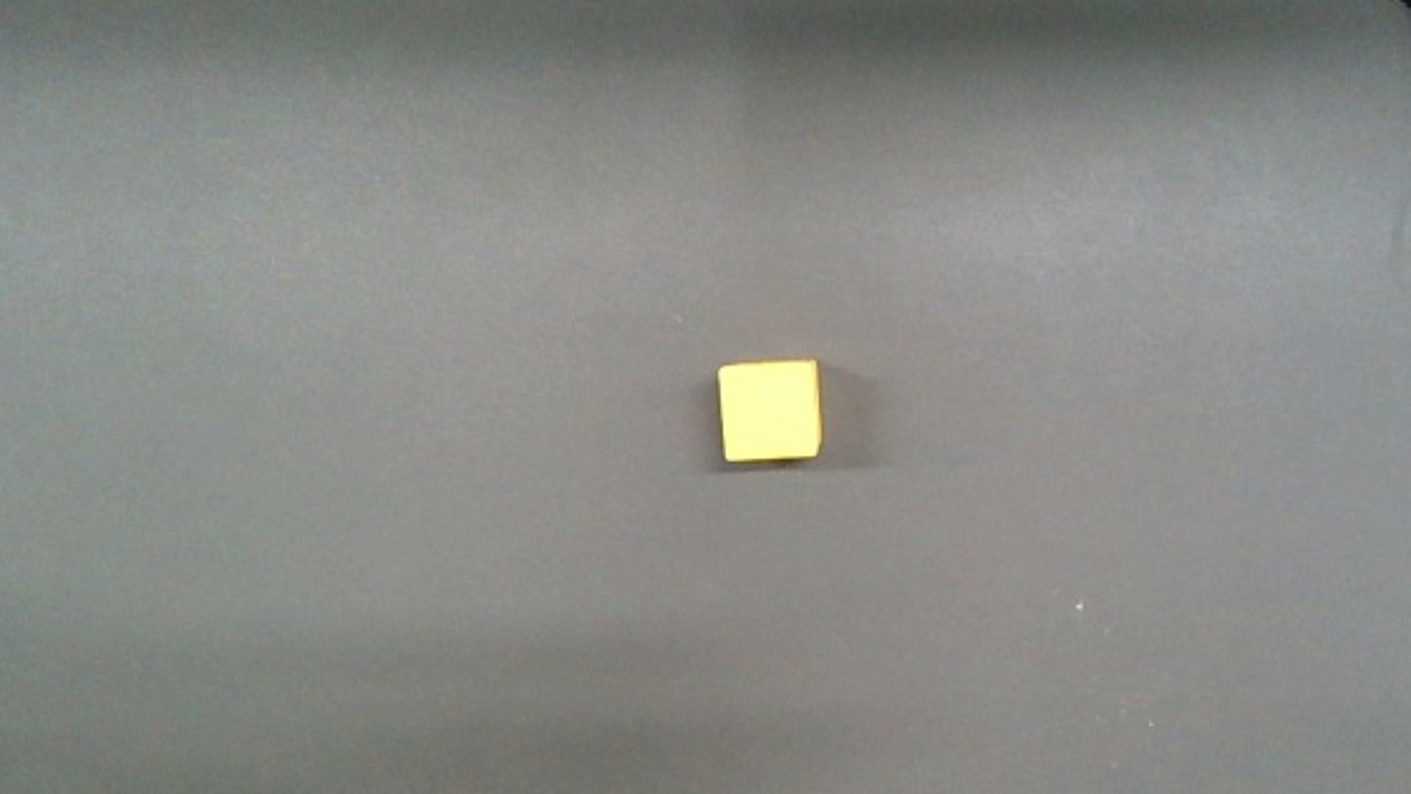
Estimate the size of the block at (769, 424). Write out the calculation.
Real size: about 5.1 cm
Endpoints: (769, 361), (769, 460)
Size in pixels = 460 - 361 = 99 px
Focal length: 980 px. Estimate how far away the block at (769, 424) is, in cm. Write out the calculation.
Depth = focal length * real size / size in pixels = 980 * 5.1 / 99 = 50.5 cm
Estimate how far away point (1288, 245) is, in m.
0.538
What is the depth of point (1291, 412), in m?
0.552
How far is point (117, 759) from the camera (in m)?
0.620
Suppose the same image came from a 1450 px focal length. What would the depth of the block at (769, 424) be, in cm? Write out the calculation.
Depth = focal length * real size / size in pixels = 1450 * 5.1 / 99 = 74.7 cm
